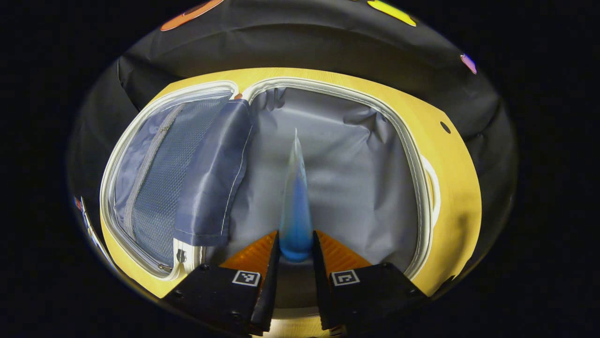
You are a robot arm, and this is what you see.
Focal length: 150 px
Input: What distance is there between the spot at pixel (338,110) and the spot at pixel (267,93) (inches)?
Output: 4.3 inches
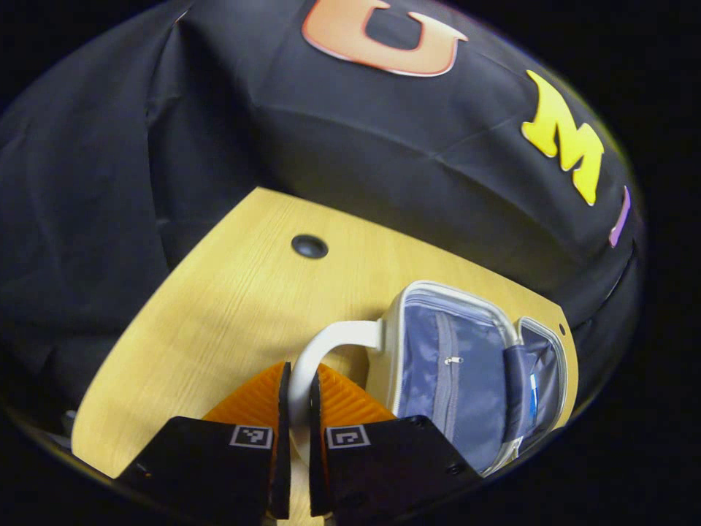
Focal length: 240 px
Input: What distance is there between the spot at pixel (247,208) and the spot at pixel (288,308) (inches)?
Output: 8.1 inches
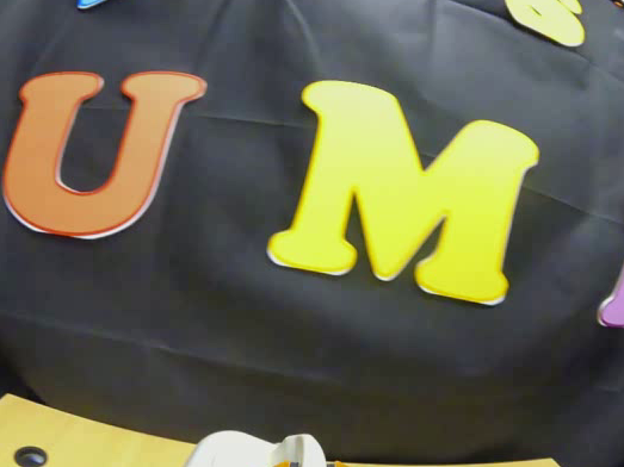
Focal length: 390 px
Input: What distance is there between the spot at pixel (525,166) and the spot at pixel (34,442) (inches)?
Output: 34.0 inches
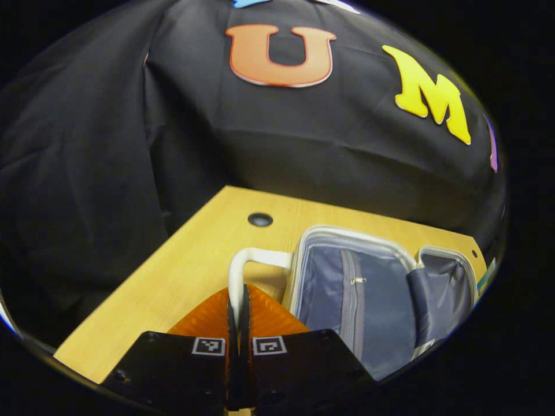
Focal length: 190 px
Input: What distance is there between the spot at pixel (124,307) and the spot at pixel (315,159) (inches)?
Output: 19.3 inches
